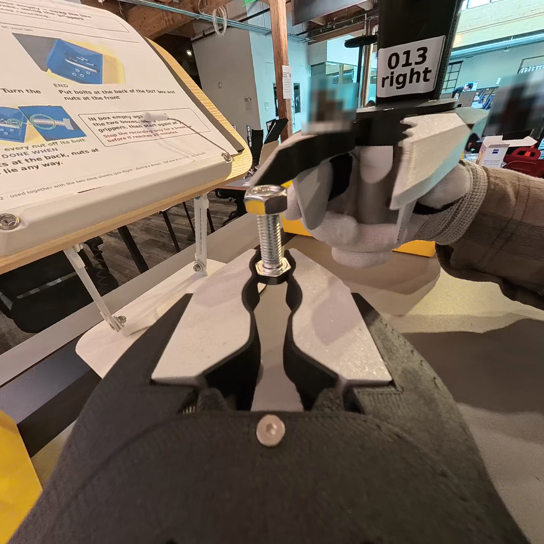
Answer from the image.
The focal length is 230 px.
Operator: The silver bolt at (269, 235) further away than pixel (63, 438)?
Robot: no
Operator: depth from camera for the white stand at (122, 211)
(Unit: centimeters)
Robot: It's 19.0 cm away.
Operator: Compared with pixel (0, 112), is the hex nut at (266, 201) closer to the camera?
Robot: yes
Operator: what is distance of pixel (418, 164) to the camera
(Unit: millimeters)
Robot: Roughly 78 mm.
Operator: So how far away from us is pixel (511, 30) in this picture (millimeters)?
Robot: Roughly 4505 mm.
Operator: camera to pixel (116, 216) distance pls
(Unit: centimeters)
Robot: It's roughly 19.1 cm from the lens.
